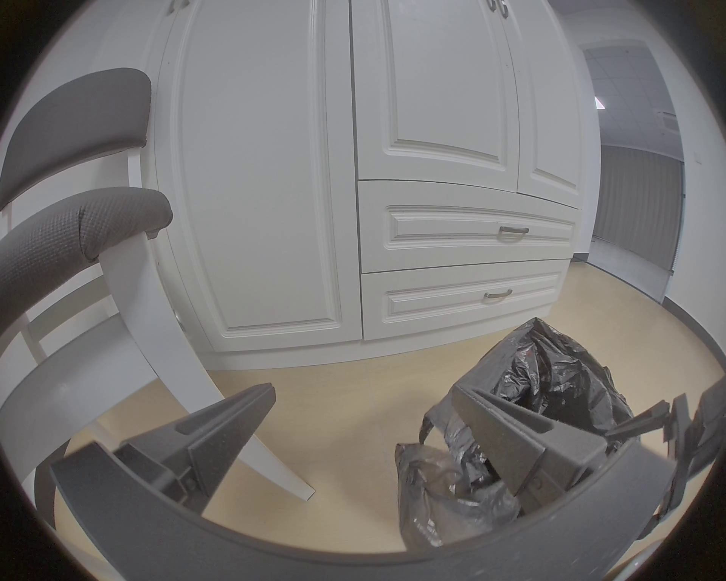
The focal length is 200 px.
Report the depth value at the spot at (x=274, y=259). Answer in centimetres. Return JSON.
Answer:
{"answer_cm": 36.1}
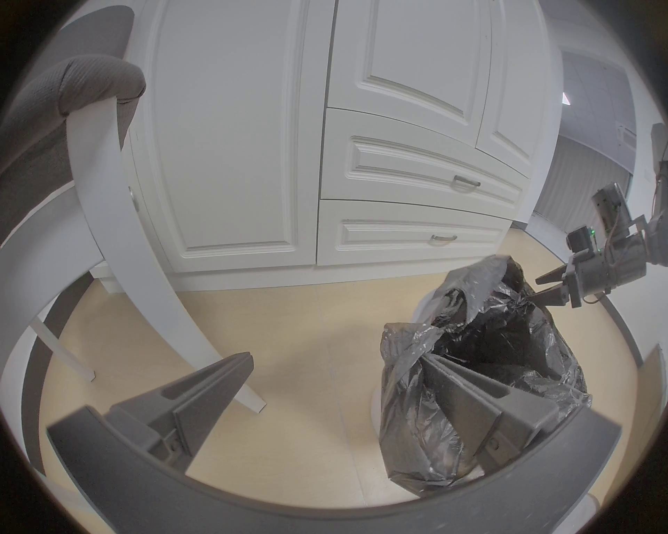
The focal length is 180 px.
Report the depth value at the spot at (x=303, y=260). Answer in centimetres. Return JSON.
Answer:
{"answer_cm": 46.4}
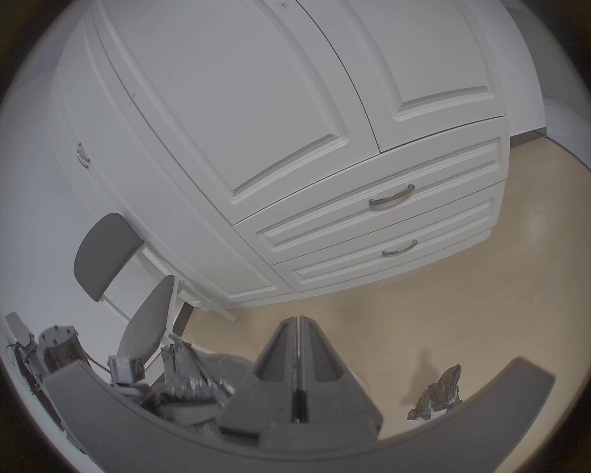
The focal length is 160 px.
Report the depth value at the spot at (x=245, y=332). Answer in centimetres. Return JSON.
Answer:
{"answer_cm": 68.9}
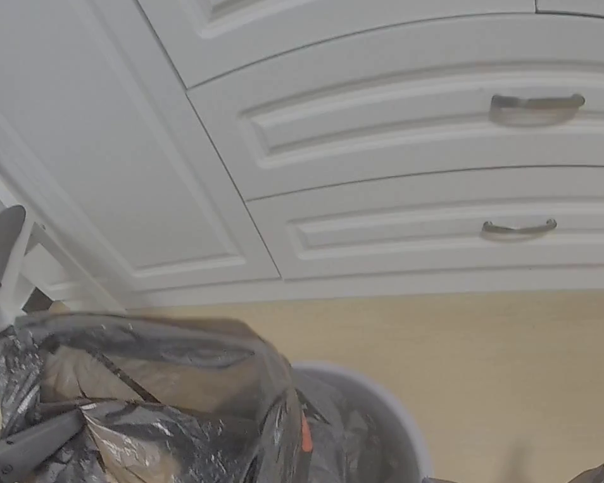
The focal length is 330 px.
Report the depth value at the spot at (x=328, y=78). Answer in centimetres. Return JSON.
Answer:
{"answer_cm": 36.6}
